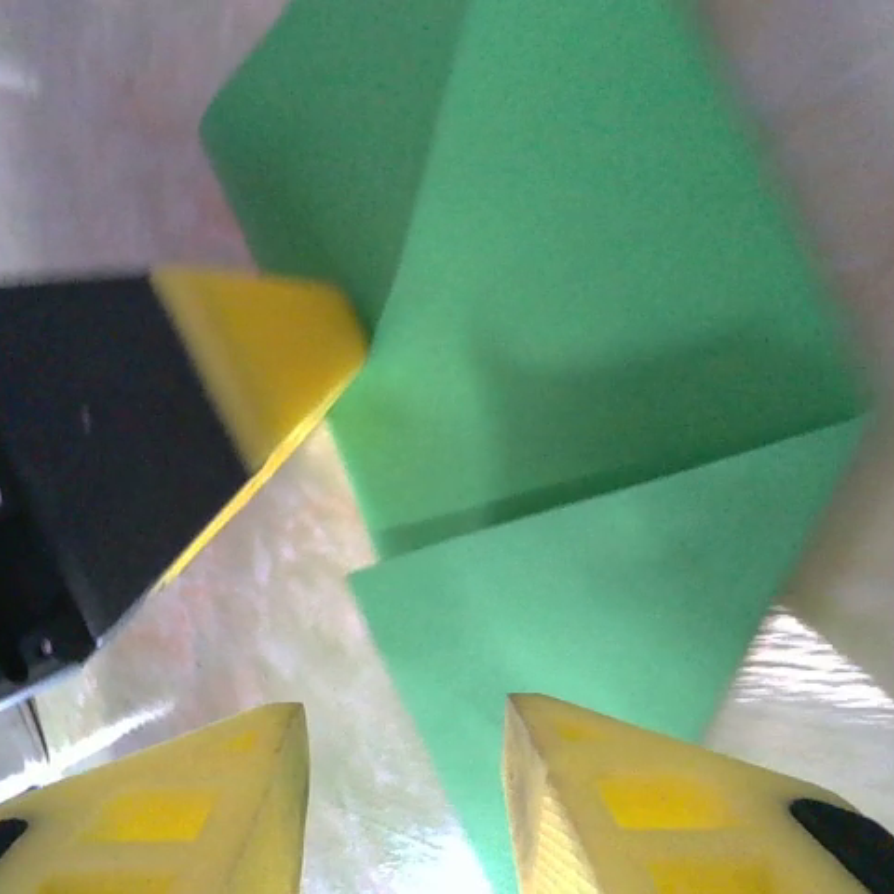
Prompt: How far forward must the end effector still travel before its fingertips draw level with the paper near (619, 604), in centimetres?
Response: about 2.7 centimetres

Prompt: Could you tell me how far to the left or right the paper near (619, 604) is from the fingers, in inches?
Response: right by 1.4 inches

